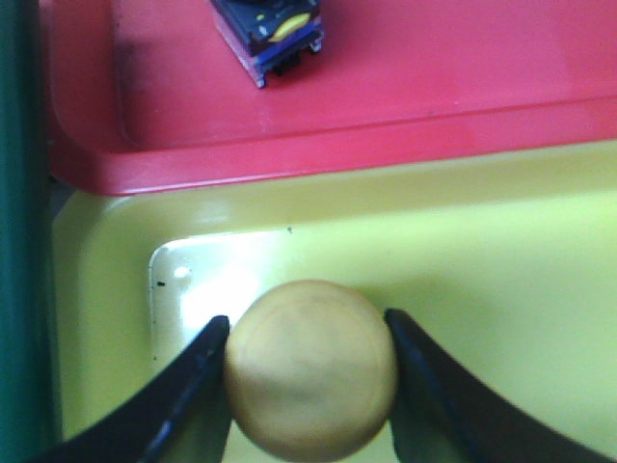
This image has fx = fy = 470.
A crop window starts centred on the image; to move it farther from the red tray near (415,81), should it slide right or left?
Left
Which half of the photo could you skip when looking for the part of the red tray near (415,81), left or right?
Left
